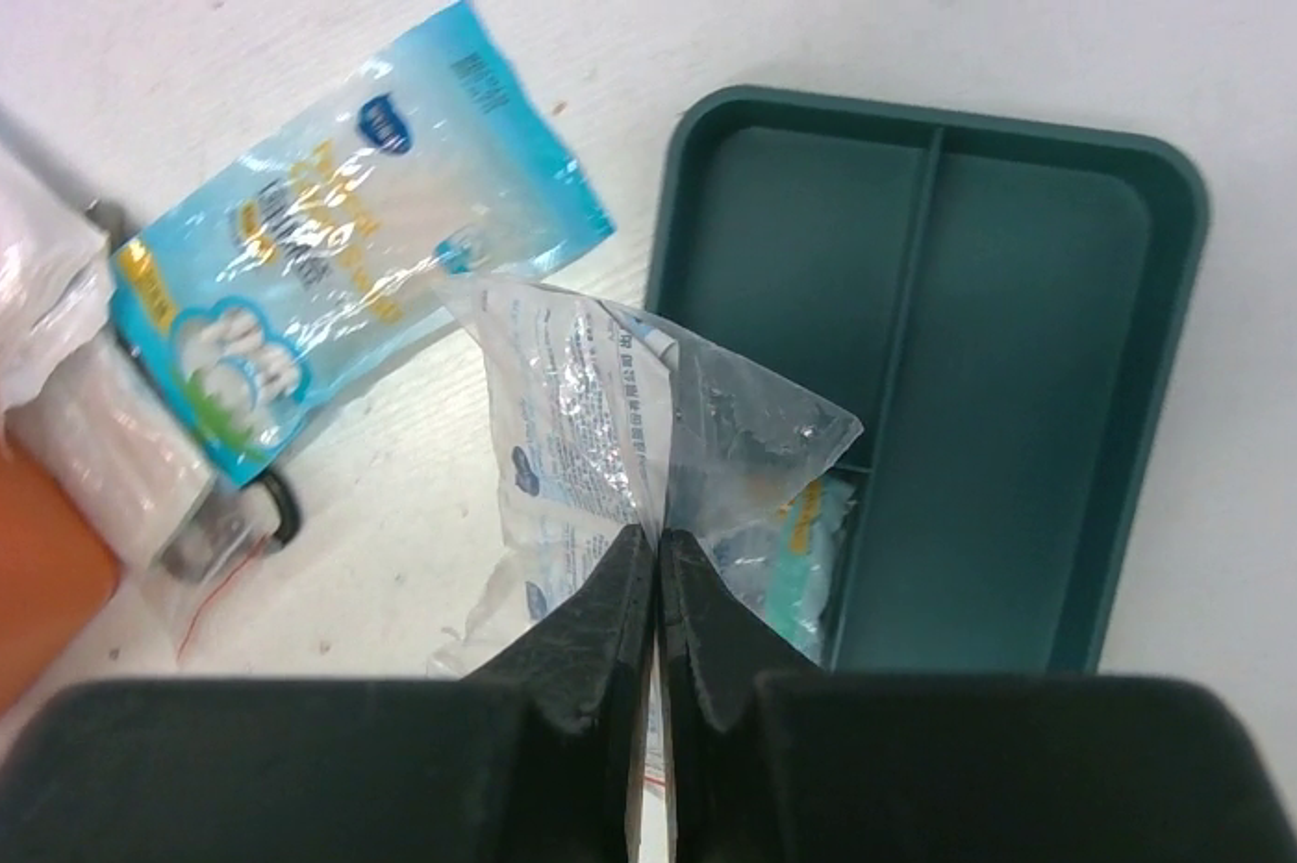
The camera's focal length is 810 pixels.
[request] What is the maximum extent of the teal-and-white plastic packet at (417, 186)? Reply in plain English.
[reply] In real life, the teal-and-white plastic packet at (417, 186) is about 17.2 centimeters long.
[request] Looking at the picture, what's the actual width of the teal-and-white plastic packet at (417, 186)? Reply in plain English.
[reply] The breadth of the teal-and-white plastic packet at (417, 186) is about 8.4 centimeters.
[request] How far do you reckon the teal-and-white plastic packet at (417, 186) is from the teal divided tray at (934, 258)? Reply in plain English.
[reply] The straight-line distance between the teal-and-white plastic packet at (417, 186) and the teal divided tray at (934, 258) is 17.3 centimeters.
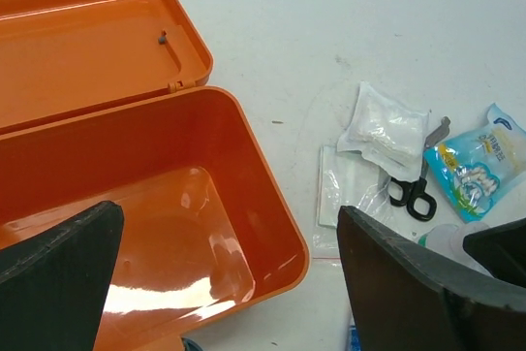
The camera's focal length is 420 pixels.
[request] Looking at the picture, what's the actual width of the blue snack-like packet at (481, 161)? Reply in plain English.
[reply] The breadth of the blue snack-like packet at (481, 161) is about 8.2 centimeters.
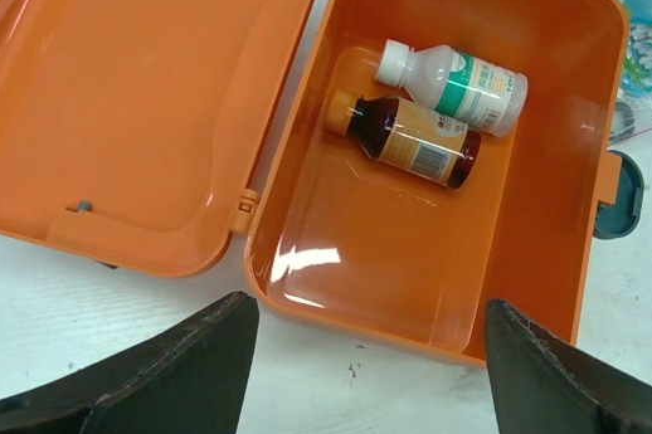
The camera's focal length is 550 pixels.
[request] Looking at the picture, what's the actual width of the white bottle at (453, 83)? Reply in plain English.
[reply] The breadth of the white bottle at (453, 83) is about 4.1 centimeters.
